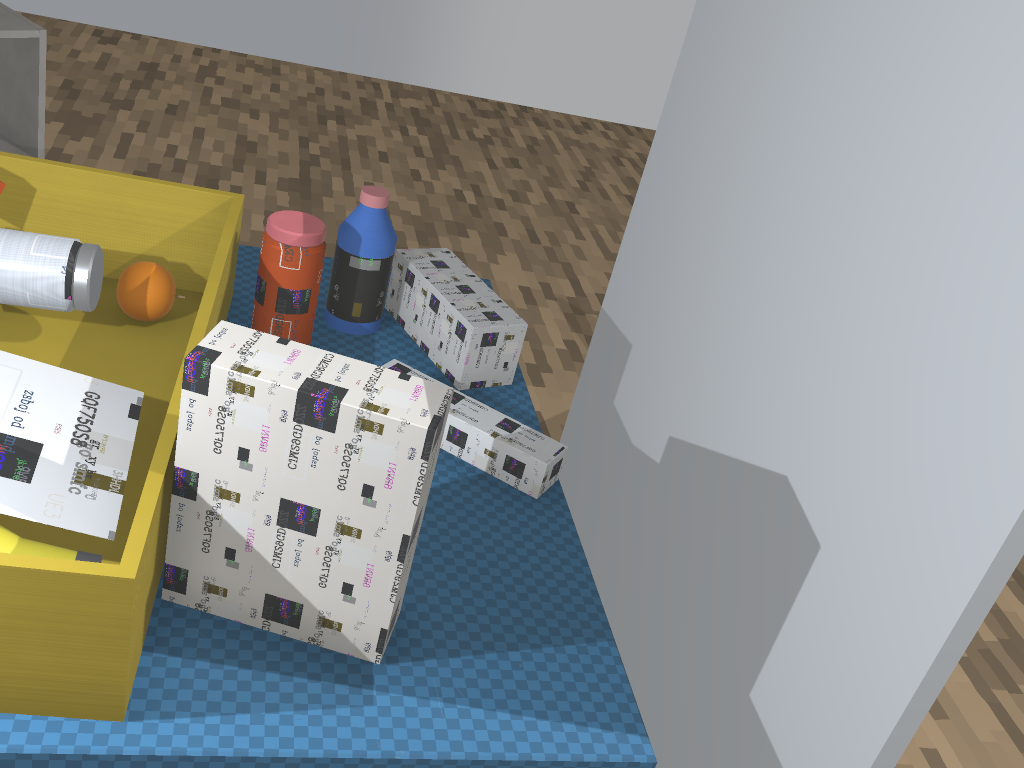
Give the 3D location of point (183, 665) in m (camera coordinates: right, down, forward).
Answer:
(-0.223, 0.191, 0.724)

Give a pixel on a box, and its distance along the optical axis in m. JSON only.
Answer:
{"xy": [299, 488], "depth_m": 0.704}

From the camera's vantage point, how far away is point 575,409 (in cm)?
150.2

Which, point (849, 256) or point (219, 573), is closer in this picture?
point (219, 573)

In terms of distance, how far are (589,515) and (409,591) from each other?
0.591 m

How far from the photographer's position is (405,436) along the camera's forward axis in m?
0.671

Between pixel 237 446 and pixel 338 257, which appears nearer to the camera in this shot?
pixel 237 446

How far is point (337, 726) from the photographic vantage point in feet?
2.331

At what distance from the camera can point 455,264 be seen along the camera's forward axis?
3.958 feet

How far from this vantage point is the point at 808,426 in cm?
91.3

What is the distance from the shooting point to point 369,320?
116.9 cm

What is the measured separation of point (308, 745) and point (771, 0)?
820 millimetres

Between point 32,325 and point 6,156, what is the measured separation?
0.589ft

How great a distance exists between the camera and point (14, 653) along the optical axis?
25.01 inches

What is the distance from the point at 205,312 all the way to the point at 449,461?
26.3 cm

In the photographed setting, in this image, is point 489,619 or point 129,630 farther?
point 489,619

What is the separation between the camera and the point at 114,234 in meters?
1.121

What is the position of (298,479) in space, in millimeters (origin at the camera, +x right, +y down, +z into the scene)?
(-140, 63, 700)
